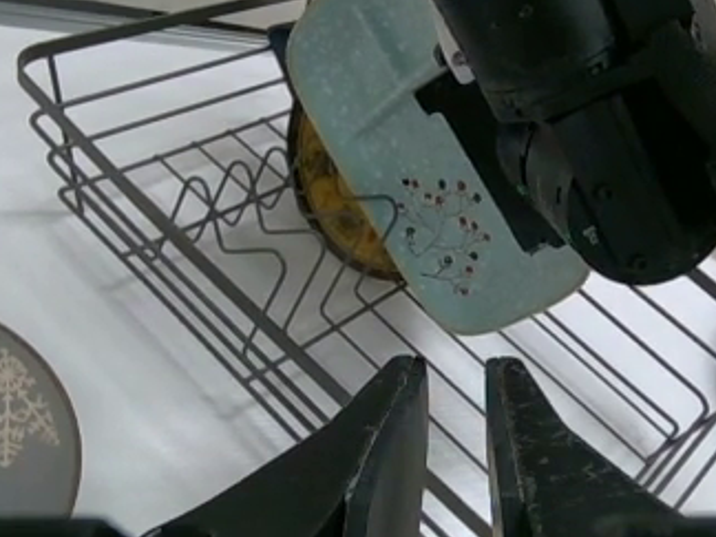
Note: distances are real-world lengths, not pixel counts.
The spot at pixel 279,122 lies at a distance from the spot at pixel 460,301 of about 10 inches.
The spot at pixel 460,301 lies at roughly 20 inches from the camera.
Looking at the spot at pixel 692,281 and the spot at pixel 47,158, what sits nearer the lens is the spot at pixel 47,158.
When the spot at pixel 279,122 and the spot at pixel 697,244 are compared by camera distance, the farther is the spot at pixel 279,122.
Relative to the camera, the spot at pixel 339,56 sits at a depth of 20 inches.
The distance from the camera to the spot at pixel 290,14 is 30 inches.
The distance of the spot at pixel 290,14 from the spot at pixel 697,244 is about 23 inches.
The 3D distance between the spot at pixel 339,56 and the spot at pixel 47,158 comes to 8 inches.
